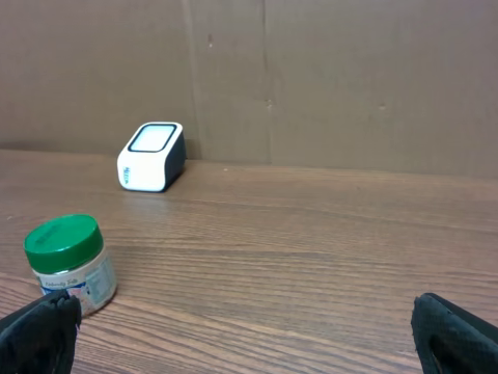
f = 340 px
the jar major axis length: 0.100 m
